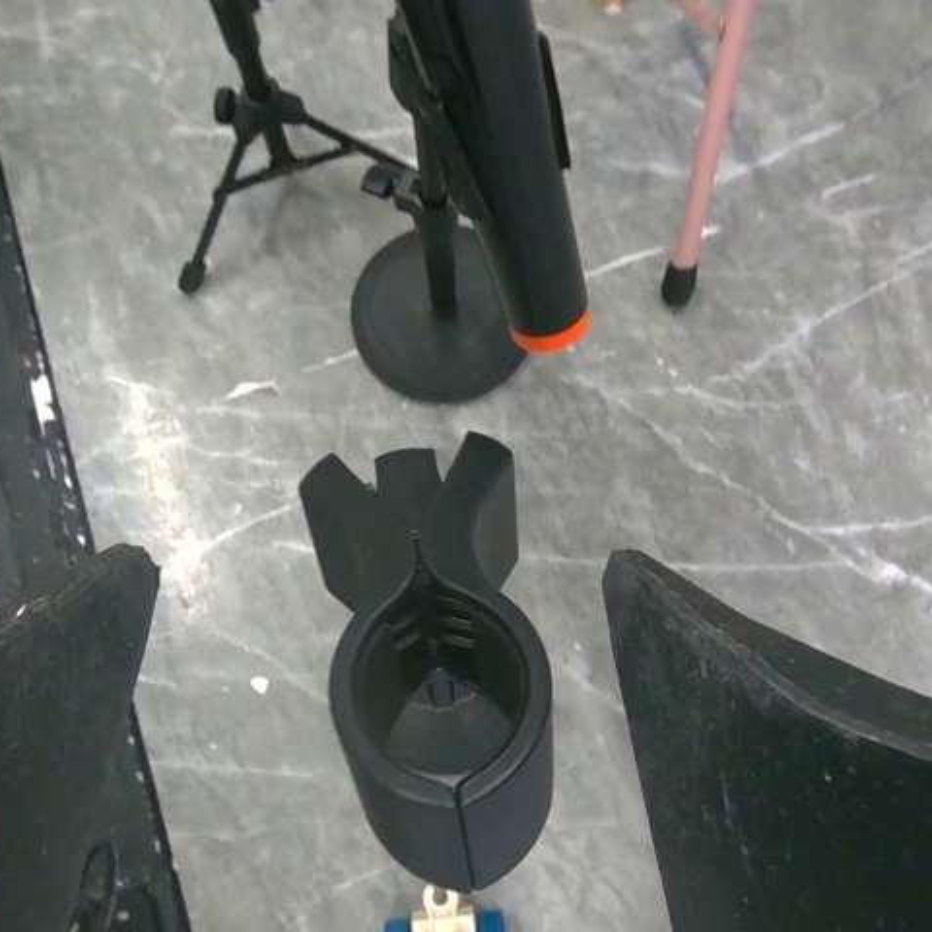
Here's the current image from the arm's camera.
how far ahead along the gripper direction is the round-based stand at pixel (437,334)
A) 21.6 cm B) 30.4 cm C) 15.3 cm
B)

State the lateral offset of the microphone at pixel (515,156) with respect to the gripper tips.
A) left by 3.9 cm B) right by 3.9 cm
B)

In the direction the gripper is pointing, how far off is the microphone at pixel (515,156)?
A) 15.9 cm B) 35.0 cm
A)

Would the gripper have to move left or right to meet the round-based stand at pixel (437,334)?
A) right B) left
A)

